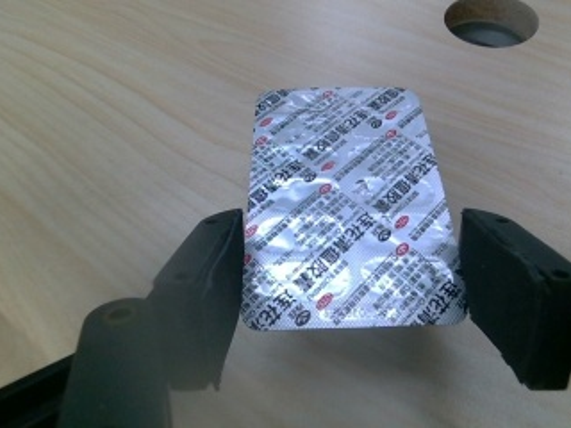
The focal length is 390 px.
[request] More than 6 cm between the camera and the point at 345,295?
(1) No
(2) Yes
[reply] 2
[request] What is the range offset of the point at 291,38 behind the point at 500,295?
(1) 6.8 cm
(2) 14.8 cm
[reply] 2
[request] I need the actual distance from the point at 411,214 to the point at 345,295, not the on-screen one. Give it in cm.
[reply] 2.7 cm
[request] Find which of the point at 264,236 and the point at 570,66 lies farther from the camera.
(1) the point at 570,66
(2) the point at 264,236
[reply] 1
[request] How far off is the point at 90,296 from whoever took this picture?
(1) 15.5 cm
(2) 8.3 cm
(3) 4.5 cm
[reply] 1
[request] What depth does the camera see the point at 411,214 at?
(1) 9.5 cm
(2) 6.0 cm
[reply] 1
